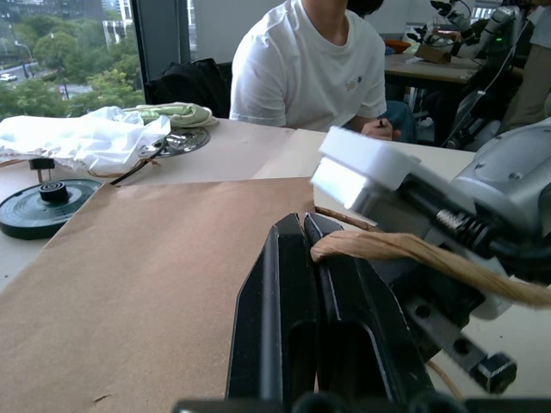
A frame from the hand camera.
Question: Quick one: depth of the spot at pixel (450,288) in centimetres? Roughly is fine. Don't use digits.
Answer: fourteen centimetres

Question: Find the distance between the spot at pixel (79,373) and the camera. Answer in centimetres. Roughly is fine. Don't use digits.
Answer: fourteen centimetres

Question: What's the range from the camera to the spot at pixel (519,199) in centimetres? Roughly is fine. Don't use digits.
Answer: fifteen centimetres

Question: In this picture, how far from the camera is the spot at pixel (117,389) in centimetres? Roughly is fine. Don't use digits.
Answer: thirteen centimetres

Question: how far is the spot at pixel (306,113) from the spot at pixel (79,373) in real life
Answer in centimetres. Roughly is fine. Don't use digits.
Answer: eighty-one centimetres

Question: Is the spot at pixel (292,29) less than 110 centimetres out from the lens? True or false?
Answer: true

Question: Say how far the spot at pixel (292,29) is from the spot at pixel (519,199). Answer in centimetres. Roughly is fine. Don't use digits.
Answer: seventy-six centimetres

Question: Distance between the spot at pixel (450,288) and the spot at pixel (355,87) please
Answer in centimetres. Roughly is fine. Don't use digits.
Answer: eighty-two centimetres

